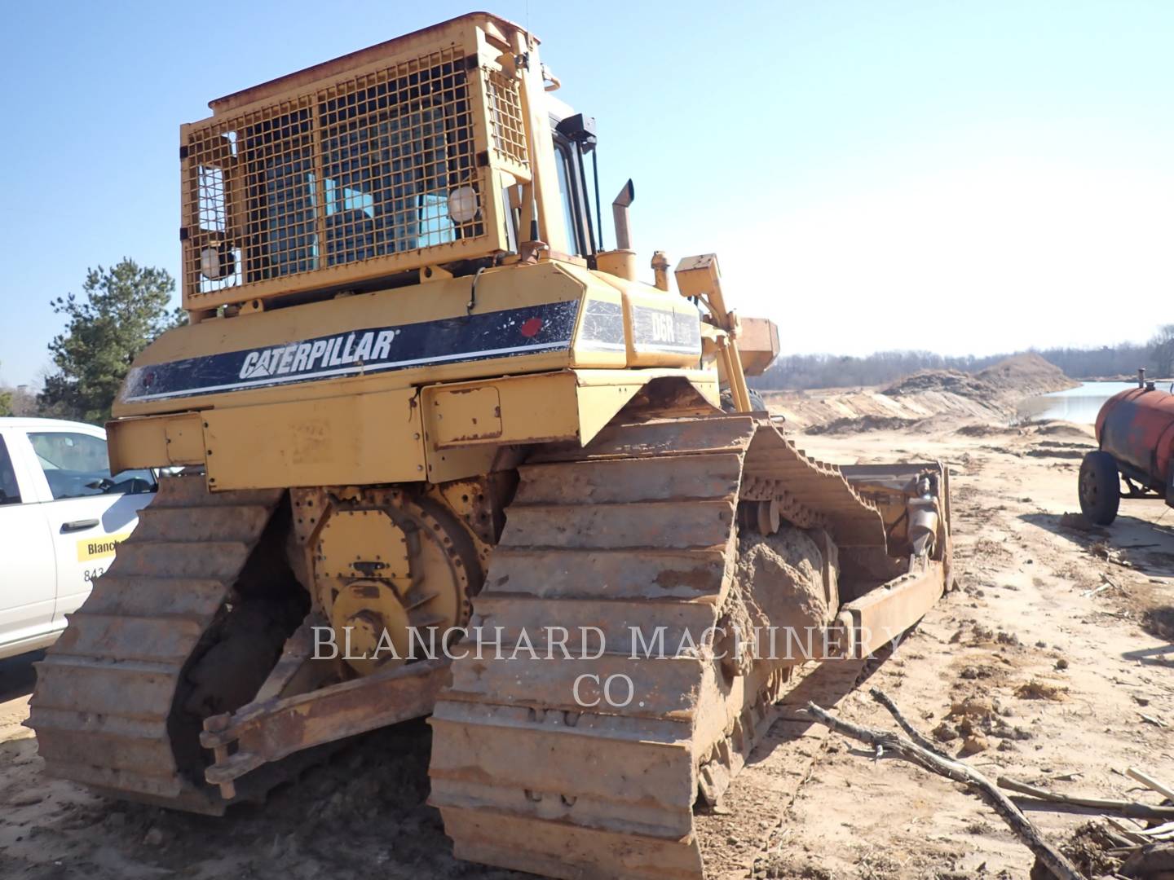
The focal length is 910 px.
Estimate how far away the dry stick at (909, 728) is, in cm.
293.4
